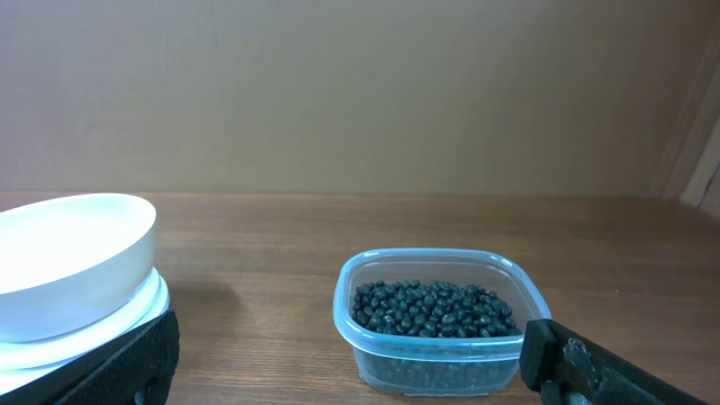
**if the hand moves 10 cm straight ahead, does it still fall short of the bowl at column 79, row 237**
Yep.

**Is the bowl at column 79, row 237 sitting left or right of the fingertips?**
Left.

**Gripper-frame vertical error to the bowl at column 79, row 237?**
Down by 12.2 cm.

